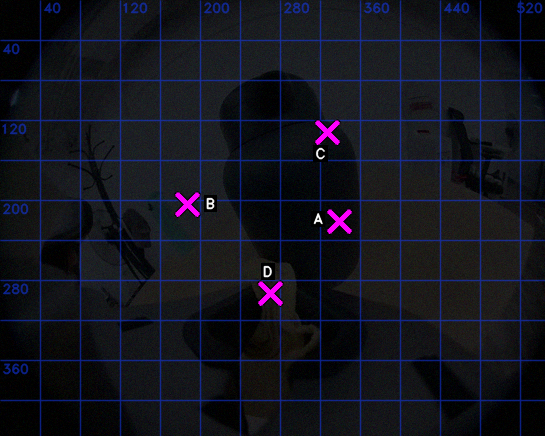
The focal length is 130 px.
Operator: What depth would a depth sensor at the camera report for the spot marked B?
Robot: 44.2 inches
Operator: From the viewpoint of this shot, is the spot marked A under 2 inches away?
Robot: No
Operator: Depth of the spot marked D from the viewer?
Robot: 3.5 inches
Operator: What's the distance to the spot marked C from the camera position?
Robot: 3.0 inches
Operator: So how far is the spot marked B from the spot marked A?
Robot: 54.4 inches
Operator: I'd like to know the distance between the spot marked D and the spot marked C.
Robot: 4.8 inches
